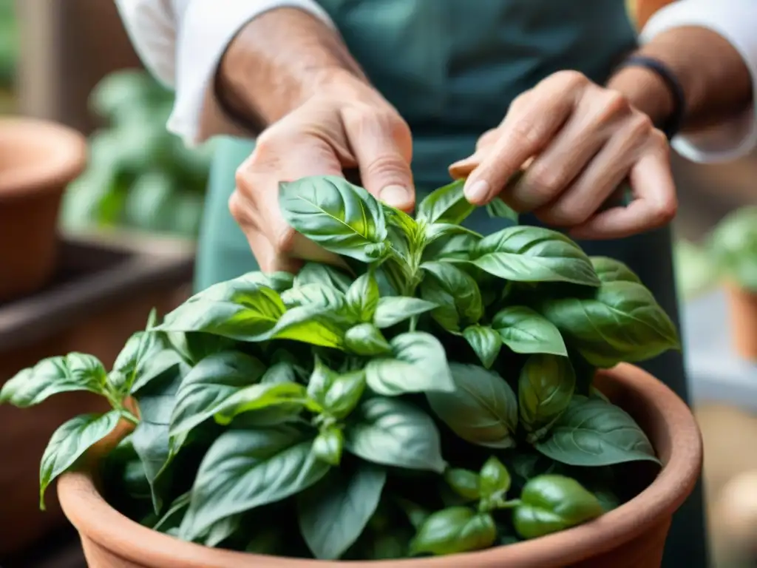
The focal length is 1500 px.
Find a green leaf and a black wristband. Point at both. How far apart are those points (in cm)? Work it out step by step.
Green leaf: at (249, 474), depth ~ 71.2 cm
Black wristband: at (671, 86), depth ~ 109.7 cm
Offset in the image plane ~ 36.1 cm
Depth offset = 109.7 - 71.2 = 38.5 cm
Total distance = sqrt(offset in the image plane**2 + depth offset**2) = sqrt(36.1**2 + 38.5**2) = 52.8 cm
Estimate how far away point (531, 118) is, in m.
0.89
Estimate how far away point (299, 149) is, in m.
0.88
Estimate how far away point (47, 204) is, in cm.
139.8
